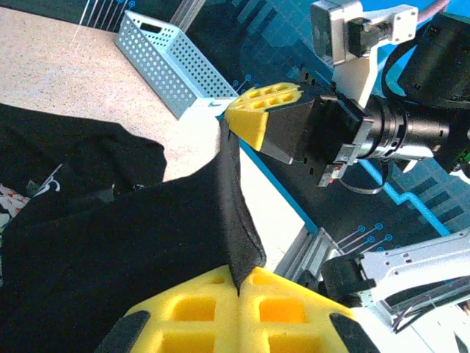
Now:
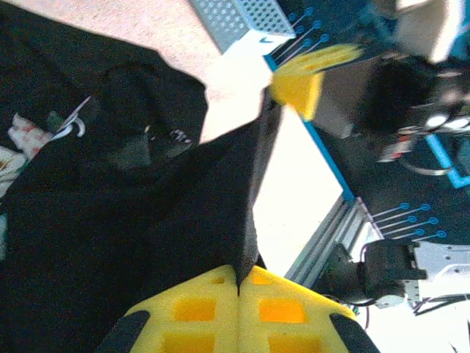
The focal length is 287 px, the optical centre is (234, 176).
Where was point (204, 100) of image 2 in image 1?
[163, 158]
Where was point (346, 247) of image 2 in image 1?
[314, 273]
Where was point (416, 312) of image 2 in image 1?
[396, 330]
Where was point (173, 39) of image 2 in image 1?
[133, 113]
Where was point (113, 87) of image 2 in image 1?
[82, 156]
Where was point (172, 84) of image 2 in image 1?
[133, 148]
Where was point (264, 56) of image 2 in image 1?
[216, 117]
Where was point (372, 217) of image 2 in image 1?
[337, 244]
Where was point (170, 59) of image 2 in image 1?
[131, 129]
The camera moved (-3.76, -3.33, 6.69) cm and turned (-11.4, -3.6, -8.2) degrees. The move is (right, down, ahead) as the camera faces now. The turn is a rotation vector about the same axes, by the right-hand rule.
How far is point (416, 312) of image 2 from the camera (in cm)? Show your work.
Same point in image 1: (396, 330)
Lens distortion: small
Corrected for the turn = (396, 330) rotated by (11.4, 3.6, 8.2) degrees = (386, 288)
Parallax in x = 386 - 416 = -30 px
Pixels from centre = 386 - 234 = 152 px
Depth = (focal length * move right - pixels from centre * move ahead) / parallax = (287 * (-3.76) - 152 * 6.69) / (-30) = (-1079.12 - 1016.88) / (-30) = -2096 / (-30) = 69.9 cm
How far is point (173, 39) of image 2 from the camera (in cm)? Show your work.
Same point in image 1: (133, 113)
Lens distortion: small
Corrected for the turn = (133, 113) rotated by (11.4, 3.6, 8.2) degrees = (161, 38)
Parallax in x = 161 - 173 = -12 px
Pixels from centre = 161 - 234 = -73 px
Depth = (focal length * move right - pixels from centre * move ahead) / parallax = (287 * (-3.76) - (-73) * 6.69) / (-12) = (-1079.12 - (-488.37)) / (-12) = -590.75 / (-12) = 49.2 cm
